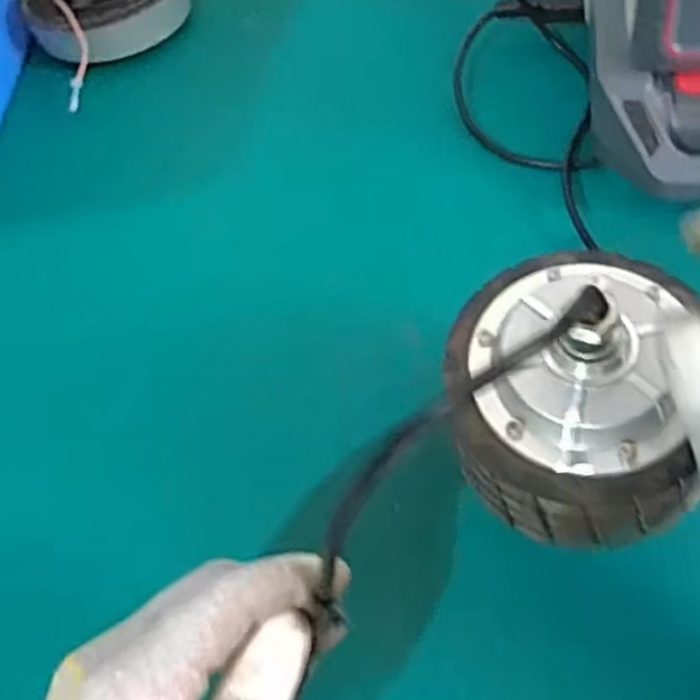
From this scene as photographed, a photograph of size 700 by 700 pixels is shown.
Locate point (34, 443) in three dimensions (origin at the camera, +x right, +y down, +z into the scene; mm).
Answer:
(-192, 53, 547)

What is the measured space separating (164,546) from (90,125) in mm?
328

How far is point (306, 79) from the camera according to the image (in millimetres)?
660

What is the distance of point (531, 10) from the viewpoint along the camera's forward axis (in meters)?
0.564

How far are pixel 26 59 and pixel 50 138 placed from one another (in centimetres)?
9.4

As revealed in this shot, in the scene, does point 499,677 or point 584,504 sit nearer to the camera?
point 584,504

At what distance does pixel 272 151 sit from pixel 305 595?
0.411m

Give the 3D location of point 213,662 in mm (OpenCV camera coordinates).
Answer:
(-40, 96, 277)

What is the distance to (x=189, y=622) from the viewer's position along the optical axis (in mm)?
276

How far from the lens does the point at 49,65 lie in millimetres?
680

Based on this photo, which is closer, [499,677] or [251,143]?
[499,677]

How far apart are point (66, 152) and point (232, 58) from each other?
0.156 meters

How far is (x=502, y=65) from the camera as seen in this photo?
567mm

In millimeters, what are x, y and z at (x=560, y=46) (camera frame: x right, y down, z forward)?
(161, -235, 562)

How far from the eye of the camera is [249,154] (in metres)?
0.630

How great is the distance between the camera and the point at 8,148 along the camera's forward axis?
25.02 inches

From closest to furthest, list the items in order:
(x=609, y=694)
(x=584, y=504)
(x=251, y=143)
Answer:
(x=584, y=504), (x=609, y=694), (x=251, y=143)

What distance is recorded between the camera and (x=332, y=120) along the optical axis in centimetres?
63.4

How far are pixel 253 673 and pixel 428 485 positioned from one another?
14.4 centimetres

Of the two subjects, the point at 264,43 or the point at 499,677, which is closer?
the point at 499,677

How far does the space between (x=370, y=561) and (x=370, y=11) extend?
48.1 centimetres

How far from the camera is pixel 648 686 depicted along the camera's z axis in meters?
0.359

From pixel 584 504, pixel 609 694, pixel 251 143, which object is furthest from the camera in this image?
pixel 251 143
